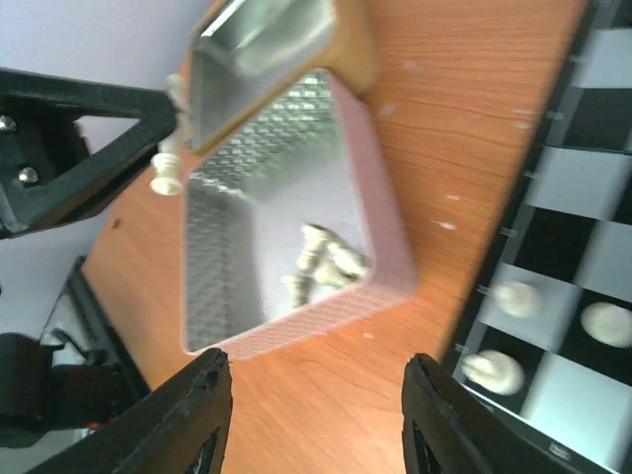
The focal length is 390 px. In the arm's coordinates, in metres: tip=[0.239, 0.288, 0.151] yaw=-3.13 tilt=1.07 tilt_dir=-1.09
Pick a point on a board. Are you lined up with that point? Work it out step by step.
Board: pixel (563, 239)
Spot straight below the gripper: (466, 382)
Gap right in the image ≈ 0.046 m
Gap up in the image ≈ 0.061 m
Image right, in the arm's axes = (cos(yaw), sin(yaw)) = (cos(-3.13), sin(-3.13)) = (-1.000, -0.012)
Image up, in the arm's axes = (-sin(yaw), cos(yaw)) = (0.012, -1.000)
Move = gap right × image right + gap up × image up = 0.046 × (-1.000, -0.012) + 0.061 × (0.012, -1.000) = (-0.045, -0.062) m
Target = tip + move = (0.239, 0.288) + (-0.045, -0.062) = (0.194, 0.226) m
Length of the move = √((-0.045)² + (-0.062)²) = 0.077 m
Lined up (within 0.02 m)? 0.077 ≥ 0.02, so no
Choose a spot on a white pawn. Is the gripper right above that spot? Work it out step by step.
White pawn: pixel (516, 298)
Spot straight below the gripper: (466, 382)
Gap right in the image ≈ 0.022 m
Gap up in the image ≈ 0.036 m
Image right, in the arm's axes = (cos(yaw), sin(yaw)) = (cos(-3.13), sin(-3.13)) = (-1.000, -0.012)
Image up, in the arm's axes = (-sin(yaw), cos(yaw)) = (0.012, -1.000)
Move = gap right × image right + gap up × image up = 0.022 × (-1.000, -0.012) + 0.036 × (0.012, -1.000) = (-0.022, -0.036) m
Target = tip + move = (0.239, 0.288) + (-0.022, -0.036) = (0.217, 0.252) m
Length of the move = √((-0.022)² + (-0.036)²) = 0.042 m
Lined up (within 0.02 m)? 0.042 ≥ 0.02, so no
